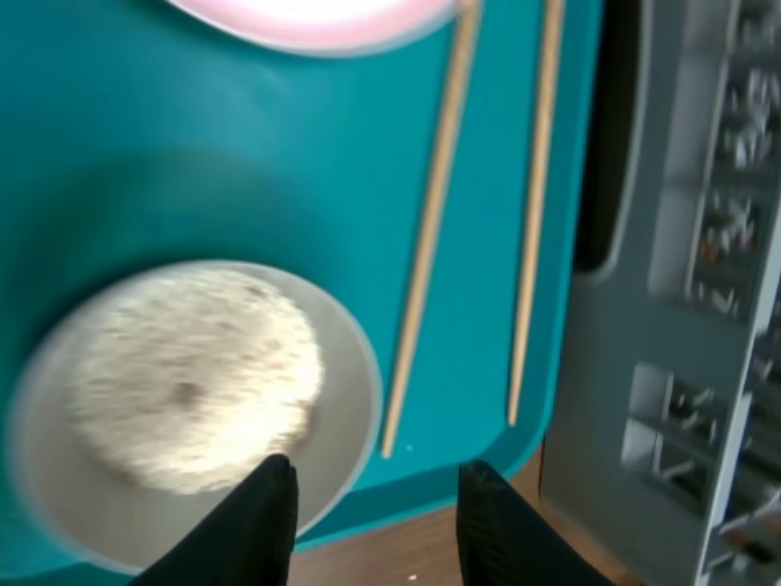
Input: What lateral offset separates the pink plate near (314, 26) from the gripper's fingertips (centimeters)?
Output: 2.3 cm left
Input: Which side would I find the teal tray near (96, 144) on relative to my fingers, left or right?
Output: Left
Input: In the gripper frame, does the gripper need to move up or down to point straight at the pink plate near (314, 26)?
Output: Up
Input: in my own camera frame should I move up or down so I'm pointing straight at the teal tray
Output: Up
